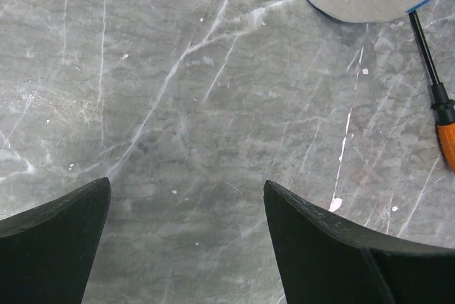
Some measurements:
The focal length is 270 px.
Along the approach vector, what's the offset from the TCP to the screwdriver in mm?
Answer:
118
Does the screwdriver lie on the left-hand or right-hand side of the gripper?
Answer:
right
